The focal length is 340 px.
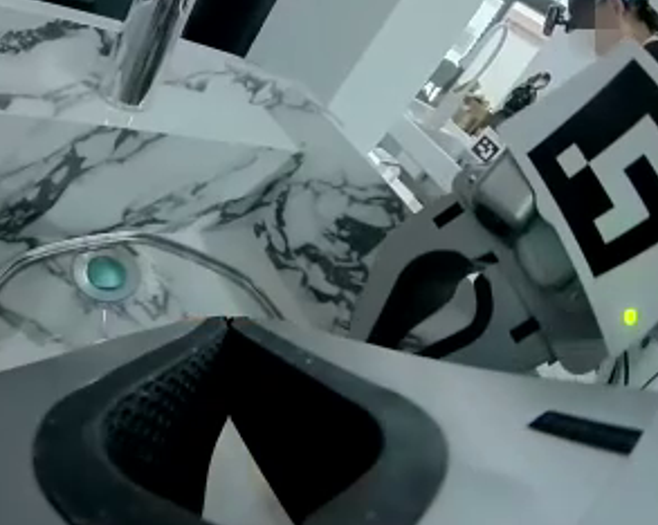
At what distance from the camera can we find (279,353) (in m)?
0.092

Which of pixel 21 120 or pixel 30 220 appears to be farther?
pixel 30 220

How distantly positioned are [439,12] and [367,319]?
49.9cm

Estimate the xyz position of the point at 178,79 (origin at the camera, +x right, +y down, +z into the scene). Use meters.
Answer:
(-0.136, -0.169, 0.263)

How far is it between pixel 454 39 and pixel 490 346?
1.865ft

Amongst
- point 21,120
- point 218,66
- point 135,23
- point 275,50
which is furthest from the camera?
point 275,50

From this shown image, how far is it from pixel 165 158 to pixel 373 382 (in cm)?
23.5

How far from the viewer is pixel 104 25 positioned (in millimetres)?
178

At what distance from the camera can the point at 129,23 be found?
0.161 metres

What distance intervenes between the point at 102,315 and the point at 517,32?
5.901m

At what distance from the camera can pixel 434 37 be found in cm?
48.8

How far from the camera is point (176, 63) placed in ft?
0.811

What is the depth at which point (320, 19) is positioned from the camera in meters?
0.465

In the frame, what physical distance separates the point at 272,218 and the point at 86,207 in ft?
0.719

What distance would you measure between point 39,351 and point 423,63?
64.4 centimetres

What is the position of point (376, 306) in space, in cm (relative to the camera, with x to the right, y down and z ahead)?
(2.6, 2.4, 19.8)

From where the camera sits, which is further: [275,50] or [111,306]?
[275,50]

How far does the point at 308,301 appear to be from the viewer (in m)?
0.387

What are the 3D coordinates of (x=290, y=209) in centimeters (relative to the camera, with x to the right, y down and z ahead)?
(-4.2, -5.9, 38.7)

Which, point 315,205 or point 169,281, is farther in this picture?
point 315,205

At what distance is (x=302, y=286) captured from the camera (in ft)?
1.279

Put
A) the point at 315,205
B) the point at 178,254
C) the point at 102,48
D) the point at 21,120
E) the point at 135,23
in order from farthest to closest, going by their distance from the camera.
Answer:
the point at 315,205, the point at 178,254, the point at 102,48, the point at 135,23, the point at 21,120

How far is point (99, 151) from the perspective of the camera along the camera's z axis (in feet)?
0.638
